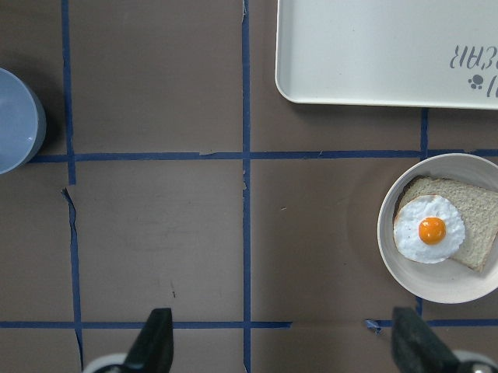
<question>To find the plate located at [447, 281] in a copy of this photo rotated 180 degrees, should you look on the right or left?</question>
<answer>left</answer>
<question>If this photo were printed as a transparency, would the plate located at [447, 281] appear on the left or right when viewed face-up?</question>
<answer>right</answer>
